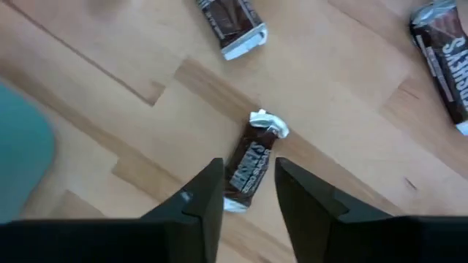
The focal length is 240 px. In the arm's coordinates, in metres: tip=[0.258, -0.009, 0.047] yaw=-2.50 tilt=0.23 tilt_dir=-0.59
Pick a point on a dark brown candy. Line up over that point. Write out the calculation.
Dark brown candy: pixel (252, 162)
Where the gripper would land: (255, 148)
Error right in the picture ≈ -0.002 m
Error up in the picture ≈ -0.009 m
Picture right, in the arm's axes = (cos(yaw), sin(yaw)) = (cos(-2.50), sin(-2.50)) = (-0.801, -0.598)
Picture up, in the arm's axes = (-sin(yaw), cos(yaw)) = (0.598, -0.801)
Move = error right · picture right + error up · picture up = -0.002 · (-0.801, -0.598) + (-0.009) · (0.598, -0.801) = (-0.004, 0.008) m
New position = tip + move = (0.258, -0.009) + (-0.004, 0.008) = (0.254, -0.001) m
Length of the move = √((-0.004)² + 0.008²) = 0.009 m
Lined up before the move (within 0.02 m)? 0.009 < 0.02, so yes
